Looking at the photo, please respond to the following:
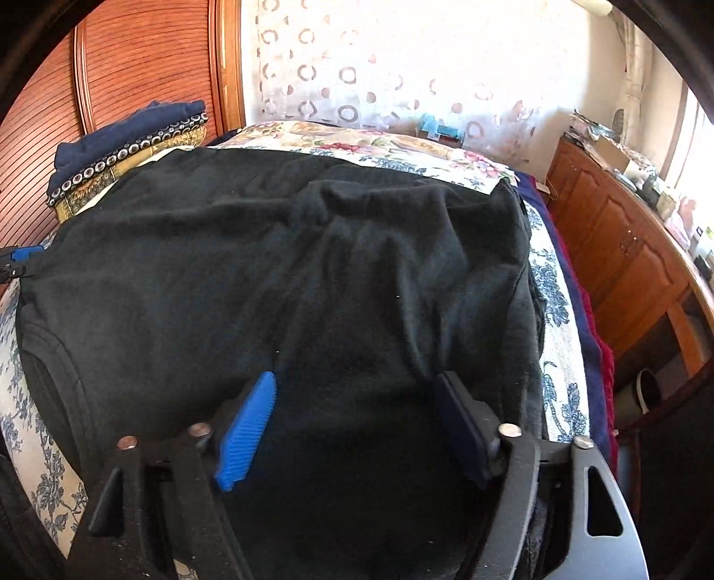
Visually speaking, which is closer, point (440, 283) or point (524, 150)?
point (440, 283)

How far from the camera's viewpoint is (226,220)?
20.2cm

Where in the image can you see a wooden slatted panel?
(134,67)

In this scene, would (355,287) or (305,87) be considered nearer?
(355,287)

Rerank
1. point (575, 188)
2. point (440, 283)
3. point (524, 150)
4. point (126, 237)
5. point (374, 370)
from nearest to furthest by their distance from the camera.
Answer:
point (374, 370) → point (440, 283) → point (126, 237) → point (575, 188) → point (524, 150)

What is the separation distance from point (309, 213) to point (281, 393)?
0.13 metres

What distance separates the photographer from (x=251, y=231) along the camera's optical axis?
195mm

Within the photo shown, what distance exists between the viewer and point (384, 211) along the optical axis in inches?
7.66

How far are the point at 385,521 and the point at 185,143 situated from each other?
518 mm

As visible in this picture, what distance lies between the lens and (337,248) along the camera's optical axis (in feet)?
0.58

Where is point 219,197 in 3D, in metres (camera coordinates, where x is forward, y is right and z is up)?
(0.230, -0.131, 0.102)

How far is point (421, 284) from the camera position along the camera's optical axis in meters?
0.15

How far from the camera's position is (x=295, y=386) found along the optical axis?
0.405 feet

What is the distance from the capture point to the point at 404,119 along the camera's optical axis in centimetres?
157.9

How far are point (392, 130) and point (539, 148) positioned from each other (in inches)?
41.51

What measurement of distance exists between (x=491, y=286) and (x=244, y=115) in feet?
7.87

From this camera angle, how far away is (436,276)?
158mm

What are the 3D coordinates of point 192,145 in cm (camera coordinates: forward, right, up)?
(34.5, -27.3, 26.3)

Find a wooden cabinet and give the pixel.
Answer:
(625,250)
